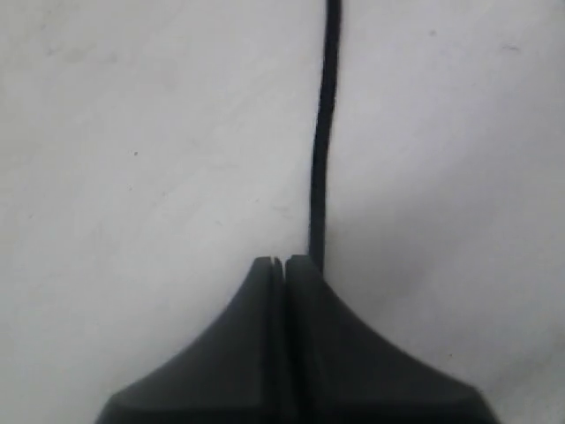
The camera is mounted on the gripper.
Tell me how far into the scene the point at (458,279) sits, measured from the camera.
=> ~169 mm
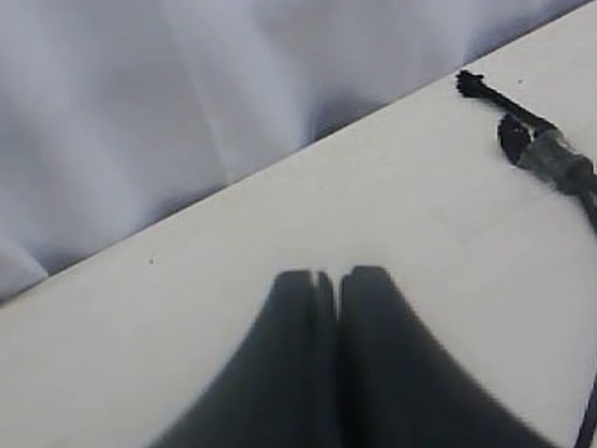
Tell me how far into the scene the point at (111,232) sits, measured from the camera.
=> ~589 mm
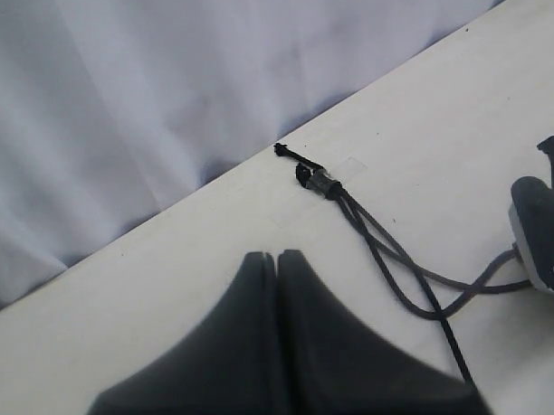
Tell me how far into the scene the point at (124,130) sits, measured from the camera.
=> ~492 mm
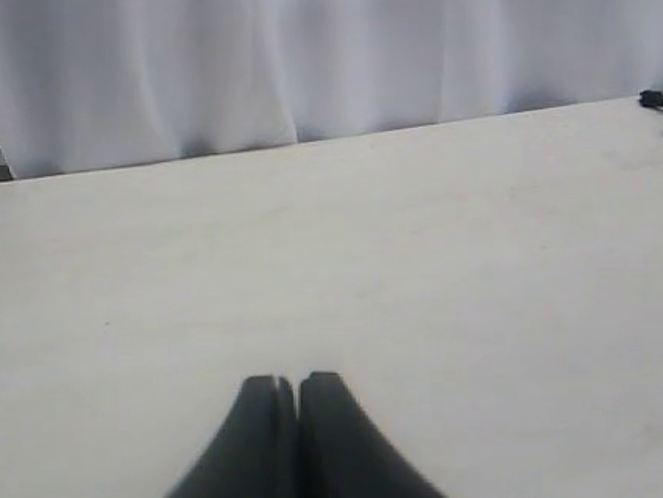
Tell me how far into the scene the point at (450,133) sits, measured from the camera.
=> ~684 mm
